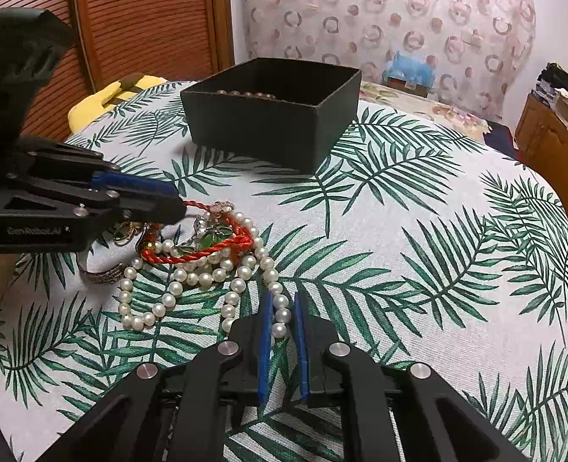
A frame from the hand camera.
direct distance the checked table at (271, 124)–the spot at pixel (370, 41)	Checked table not visible.
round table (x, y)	(433, 252)
